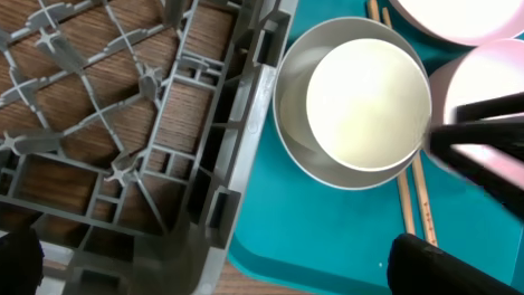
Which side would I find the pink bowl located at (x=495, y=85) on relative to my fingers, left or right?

Right, judging by the image.

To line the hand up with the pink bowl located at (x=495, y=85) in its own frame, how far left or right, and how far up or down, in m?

Move 0.212 meters right and 0.025 meters down.

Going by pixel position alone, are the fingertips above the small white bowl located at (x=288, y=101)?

No.

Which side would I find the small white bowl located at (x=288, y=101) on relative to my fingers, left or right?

Right, judging by the image.

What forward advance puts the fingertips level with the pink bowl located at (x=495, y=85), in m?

0.187 meters ahead.

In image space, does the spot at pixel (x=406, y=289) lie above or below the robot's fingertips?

In the picture, the spot at pixel (x=406, y=289) is below the robot's fingertips.

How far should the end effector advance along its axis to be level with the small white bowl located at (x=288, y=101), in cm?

The small white bowl located at (x=288, y=101): 13.8 centimeters.

